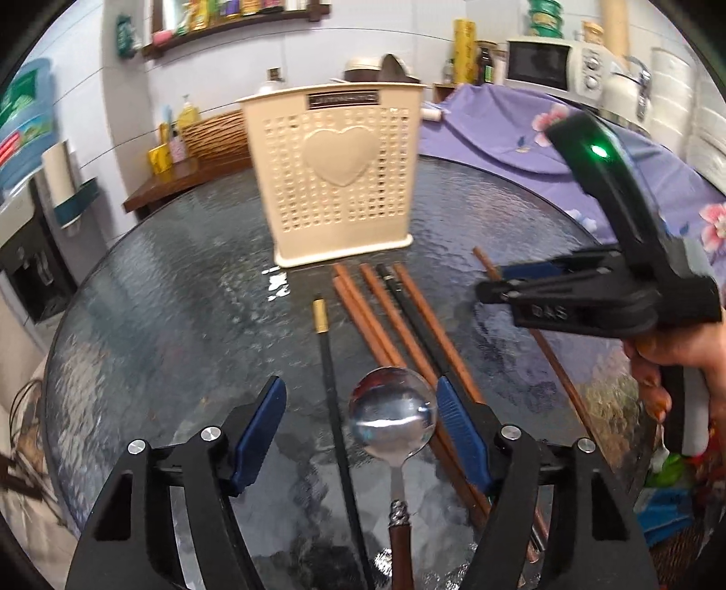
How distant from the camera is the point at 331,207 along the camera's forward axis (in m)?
0.222

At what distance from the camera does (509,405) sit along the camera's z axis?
5.77 inches

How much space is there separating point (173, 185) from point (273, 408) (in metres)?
0.819

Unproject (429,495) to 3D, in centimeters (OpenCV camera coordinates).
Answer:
(3.3, 9.6, 11.4)

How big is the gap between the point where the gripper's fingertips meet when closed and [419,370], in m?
0.049

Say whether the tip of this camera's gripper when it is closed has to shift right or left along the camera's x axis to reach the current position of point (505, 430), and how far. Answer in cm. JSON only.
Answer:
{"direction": "right", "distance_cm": 4.3}

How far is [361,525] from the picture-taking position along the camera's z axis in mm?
104

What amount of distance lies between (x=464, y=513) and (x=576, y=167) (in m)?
0.174

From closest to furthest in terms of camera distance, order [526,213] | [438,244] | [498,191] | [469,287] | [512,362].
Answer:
[512,362], [469,287], [438,244], [526,213], [498,191]

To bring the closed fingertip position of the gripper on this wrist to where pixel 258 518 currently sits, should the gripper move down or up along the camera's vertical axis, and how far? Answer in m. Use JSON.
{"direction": "down", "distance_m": 0.074}

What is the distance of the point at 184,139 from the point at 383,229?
81.0 centimetres

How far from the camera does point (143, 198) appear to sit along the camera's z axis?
58.6 cm

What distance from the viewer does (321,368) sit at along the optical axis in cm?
17.4

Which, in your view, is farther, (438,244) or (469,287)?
(438,244)

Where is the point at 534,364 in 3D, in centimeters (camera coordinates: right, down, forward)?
(12.0, 4.2, 16.6)

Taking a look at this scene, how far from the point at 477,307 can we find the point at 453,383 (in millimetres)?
125

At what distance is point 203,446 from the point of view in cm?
6.0

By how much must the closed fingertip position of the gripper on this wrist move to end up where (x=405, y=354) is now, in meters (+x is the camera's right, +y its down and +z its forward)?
(0.028, -0.003, 0.046)

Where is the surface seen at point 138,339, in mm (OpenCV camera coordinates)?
(-203, 31, 191)

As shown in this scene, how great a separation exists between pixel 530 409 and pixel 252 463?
15.7 centimetres

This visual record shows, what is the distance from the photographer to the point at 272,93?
14.2cm

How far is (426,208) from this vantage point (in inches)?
13.35

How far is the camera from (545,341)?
17.8cm

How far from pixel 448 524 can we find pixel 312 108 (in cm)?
26.4

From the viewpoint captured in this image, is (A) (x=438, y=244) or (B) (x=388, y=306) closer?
(B) (x=388, y=306)

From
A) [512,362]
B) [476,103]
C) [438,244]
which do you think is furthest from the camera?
[476,103]

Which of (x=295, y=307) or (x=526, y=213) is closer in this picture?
(x=295, y=307)
